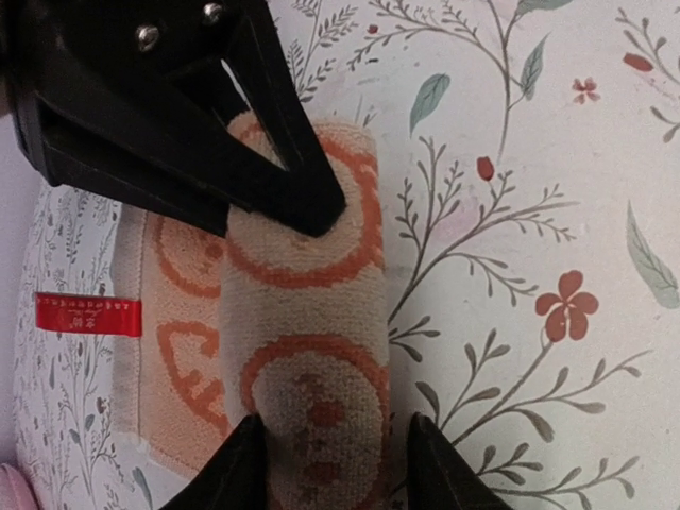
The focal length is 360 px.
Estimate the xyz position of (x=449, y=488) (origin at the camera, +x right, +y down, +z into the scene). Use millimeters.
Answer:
(22, 47, 58)

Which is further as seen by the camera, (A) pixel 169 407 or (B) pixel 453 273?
(A) pixel 169 407

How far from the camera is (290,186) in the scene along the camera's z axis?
84 millimetres

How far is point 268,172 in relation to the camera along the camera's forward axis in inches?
3.20

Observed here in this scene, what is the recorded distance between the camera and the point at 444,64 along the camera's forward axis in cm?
11.8

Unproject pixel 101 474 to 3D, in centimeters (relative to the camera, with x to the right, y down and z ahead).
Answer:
(-16.0, 15.3, 17.7)

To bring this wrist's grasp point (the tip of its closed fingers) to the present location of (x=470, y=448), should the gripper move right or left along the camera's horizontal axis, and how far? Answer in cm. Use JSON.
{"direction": "right", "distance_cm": 3.7}

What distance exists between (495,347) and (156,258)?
0.131 m

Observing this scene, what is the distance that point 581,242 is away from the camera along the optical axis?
0.084m

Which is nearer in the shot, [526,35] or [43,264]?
[526,35]

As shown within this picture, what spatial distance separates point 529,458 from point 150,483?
0.599ft

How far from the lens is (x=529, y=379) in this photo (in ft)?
0.275

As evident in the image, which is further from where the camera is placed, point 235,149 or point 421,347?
point 421,347

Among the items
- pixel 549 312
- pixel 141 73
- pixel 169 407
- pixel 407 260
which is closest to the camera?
pixel 141 73

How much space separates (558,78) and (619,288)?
7.0 centimetres

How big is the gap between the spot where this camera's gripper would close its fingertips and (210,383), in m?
0.059

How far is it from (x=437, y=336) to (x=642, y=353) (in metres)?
0.060

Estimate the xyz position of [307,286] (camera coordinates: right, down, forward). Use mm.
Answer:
(-7, 9, 85)

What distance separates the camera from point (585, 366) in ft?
0.252

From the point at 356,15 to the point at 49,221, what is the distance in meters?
0.395

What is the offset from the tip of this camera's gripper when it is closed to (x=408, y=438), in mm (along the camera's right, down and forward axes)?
(21, 3, 1)

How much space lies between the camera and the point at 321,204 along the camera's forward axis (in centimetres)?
8.8

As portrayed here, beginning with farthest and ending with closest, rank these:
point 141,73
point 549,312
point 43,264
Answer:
point 43,264 > point 549,312 > point 141,73

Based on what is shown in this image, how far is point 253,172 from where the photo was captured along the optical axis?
0.079 m

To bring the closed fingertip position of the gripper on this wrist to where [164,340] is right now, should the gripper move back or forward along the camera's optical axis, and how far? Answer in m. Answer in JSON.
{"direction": "forward", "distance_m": 0.043}

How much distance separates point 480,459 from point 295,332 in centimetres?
6.3

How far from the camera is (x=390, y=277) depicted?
0.112 meters
